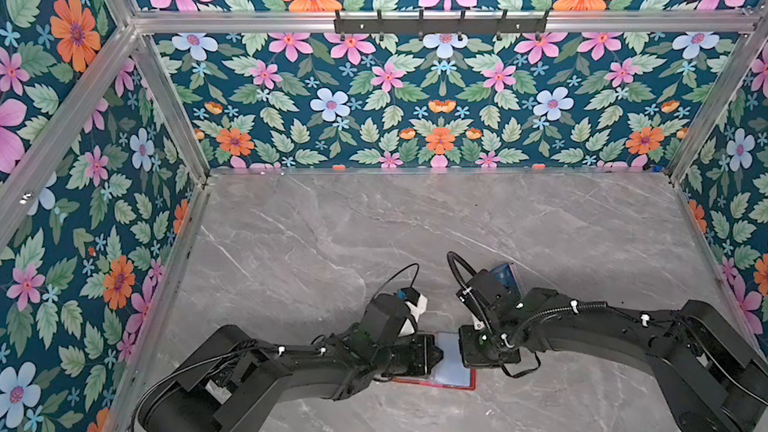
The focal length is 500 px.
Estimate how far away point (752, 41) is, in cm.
95.7
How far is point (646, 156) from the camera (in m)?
1.244
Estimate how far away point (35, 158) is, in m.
0.714
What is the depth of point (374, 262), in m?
1.066
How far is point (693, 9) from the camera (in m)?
0.945
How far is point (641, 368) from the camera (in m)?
0.541
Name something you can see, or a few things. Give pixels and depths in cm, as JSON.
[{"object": "metal hook rail", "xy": [421, 27], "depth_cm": 94.4}]
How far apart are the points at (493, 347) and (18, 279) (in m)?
0.710
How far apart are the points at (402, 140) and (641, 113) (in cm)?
55.8
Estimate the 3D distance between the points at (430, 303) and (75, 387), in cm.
63.9
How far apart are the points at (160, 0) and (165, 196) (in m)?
0.424
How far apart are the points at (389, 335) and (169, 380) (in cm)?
31.5
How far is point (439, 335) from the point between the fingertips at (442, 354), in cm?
4.3
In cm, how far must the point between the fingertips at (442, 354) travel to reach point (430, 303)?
12.8
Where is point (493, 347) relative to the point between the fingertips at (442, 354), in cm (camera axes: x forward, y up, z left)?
-13.0, 4.7, -7.4
